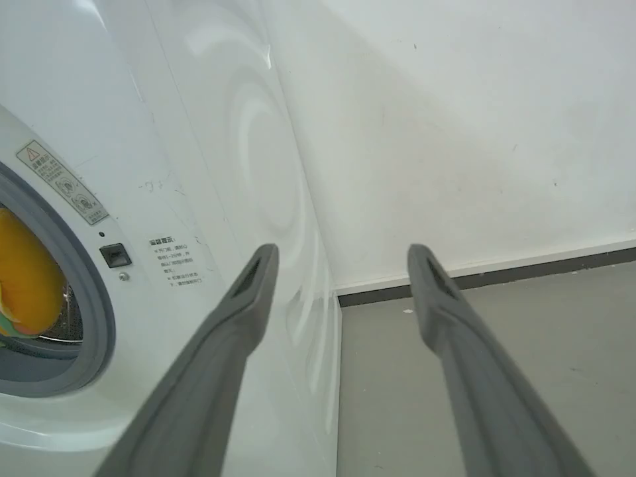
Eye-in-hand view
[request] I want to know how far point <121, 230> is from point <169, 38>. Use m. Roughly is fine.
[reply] 0.16 m
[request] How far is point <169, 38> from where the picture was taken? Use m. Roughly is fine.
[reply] 0.27 m
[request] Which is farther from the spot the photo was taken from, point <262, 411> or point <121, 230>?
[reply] point <262, 411>
